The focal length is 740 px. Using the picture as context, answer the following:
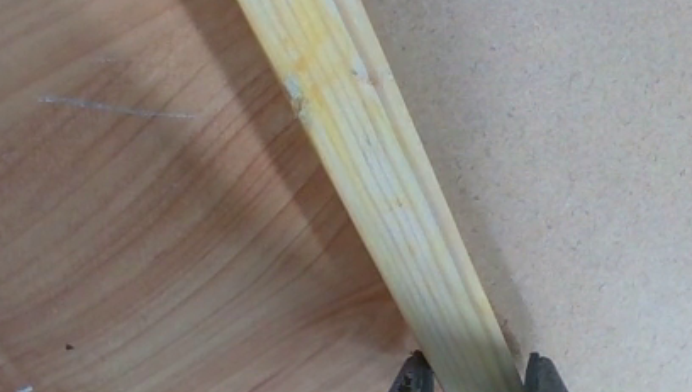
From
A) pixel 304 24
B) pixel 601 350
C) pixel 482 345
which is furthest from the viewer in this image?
pixel 601 350

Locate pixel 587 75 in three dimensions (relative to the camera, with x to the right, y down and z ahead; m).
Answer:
(0.044, -0.022, 0.132)

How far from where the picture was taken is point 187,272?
0.135 meters

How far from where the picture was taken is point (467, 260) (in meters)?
0.126

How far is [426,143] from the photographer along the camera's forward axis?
132mm

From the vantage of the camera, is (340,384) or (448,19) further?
(340,384)

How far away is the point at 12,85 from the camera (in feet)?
0.383

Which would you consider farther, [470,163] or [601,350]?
[601,350]

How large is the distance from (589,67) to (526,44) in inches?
0.53

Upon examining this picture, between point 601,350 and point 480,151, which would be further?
point 601,350

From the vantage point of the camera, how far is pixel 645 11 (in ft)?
0.422

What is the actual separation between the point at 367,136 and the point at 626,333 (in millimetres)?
85

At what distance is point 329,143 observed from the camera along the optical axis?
11.4 cm

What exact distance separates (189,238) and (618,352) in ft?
0.320

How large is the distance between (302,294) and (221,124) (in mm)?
36

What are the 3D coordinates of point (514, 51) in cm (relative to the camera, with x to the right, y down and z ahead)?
(3.0, -2.5, 12.8)

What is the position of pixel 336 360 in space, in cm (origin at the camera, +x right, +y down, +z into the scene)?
(-0.2, 3.3, 15.0)

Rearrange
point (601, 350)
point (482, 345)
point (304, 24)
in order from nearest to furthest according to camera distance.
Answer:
point (304, 24)
point (482, 345)
point (601, 350)

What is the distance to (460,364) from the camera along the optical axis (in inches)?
5.28

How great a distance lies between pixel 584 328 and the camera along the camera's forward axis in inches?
6.12

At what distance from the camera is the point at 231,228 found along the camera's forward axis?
133 mm

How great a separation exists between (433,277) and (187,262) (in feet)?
0.140
